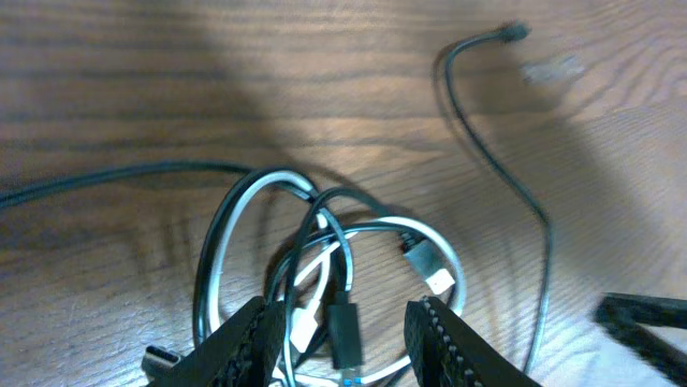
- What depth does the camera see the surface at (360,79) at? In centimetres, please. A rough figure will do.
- 19 centimetres
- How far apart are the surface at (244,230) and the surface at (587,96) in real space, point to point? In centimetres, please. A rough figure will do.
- 31 centimetres
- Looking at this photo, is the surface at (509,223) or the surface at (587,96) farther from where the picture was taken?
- the surface at (587,96)
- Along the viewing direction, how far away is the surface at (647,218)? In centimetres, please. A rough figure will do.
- 33 centimetres
